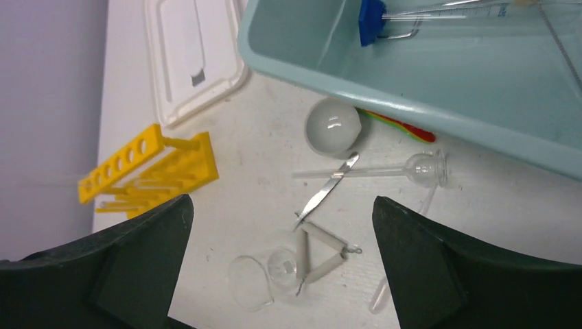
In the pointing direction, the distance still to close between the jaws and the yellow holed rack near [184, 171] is 21.1 centimeters.
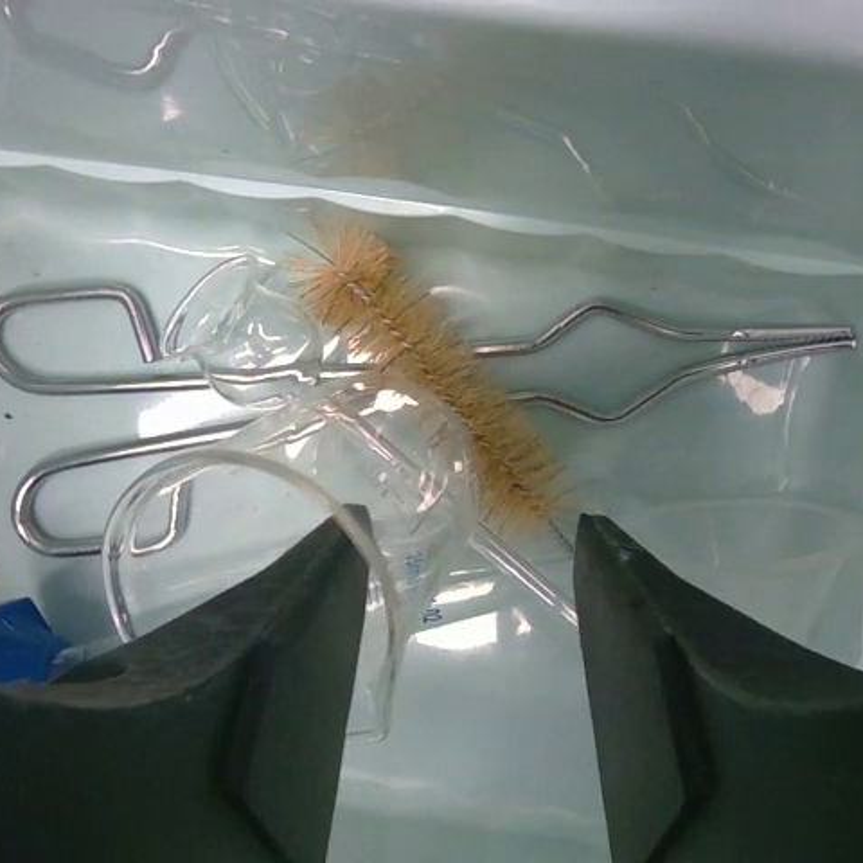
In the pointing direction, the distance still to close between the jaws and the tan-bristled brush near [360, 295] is 7.1 centimeters.
